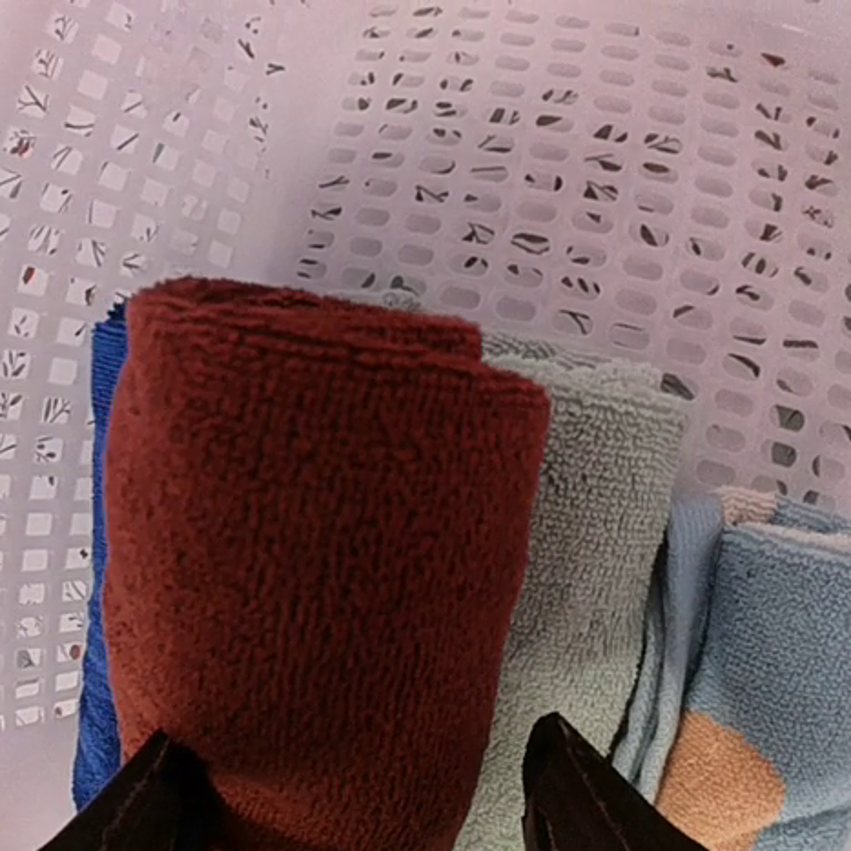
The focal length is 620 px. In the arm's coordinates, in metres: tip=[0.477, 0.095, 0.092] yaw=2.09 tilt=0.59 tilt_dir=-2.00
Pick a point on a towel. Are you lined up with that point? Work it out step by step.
Towel: pixel (323, 465)
Where the gripper would land: (360, 751)
Error right in the image ≈ 0.007 m (as if seen from straight overhead; perspective puts the point's pixel left of the landing spot)
Error up in the image ≈ 0.048 m
Image right, in the arm's axes = (cos(yaw), sin(yaw)) = (cos(2.09), sin(2.09)) = (-0.496, 0.868)
Image up, in the arm's axes = (-sin(yaw), cos(yaw)) = (-0.868, -0.496)
Move = error right × image right + error up × image up = 0.007 × (-0.496, 0.868) + 0.048 × (-0.868, -0.496) = (-0.045, -0.018) m
Goal = tip + move = (0.477, 0.095) + (-0.045, -0.018) = (0.432, 0.077) m
Distance to move = √((-0.045)² + (-0.018)²) = 0.048 m
Lined up (within 0.02 m)? 0.048 ≥ 0.02, so no
